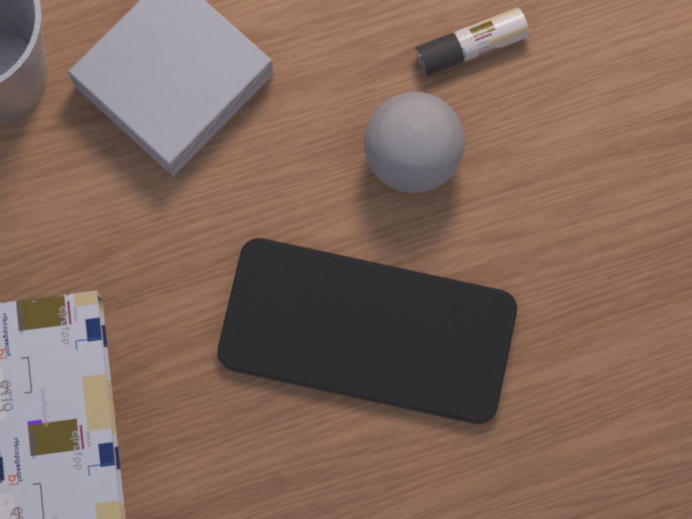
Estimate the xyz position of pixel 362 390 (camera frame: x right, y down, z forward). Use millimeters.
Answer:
(9, 73, 949)

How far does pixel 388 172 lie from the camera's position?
942 millimetres

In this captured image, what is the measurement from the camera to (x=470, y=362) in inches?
37.50

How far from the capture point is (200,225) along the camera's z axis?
0.98 m

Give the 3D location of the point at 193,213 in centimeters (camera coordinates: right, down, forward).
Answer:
(-8.7, -2.6, 97.8)

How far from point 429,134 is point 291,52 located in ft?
0.38

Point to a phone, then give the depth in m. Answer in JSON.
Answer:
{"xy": [367, 331], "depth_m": 0.956}

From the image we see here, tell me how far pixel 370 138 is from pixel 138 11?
0.506ft

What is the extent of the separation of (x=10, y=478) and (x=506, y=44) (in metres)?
0.37

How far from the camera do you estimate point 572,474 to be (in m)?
0.95

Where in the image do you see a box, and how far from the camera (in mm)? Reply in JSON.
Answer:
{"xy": [171, 76], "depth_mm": 966}

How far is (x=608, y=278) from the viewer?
97.2cm

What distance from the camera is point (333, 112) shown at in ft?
3.25

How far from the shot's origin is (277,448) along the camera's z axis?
0.95 m

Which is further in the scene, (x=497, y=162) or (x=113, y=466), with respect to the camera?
(x=497, y=162)

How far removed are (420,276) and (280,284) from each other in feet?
0.26

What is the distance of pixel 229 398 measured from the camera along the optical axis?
95.5cm

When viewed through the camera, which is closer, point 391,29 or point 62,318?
point 62,318
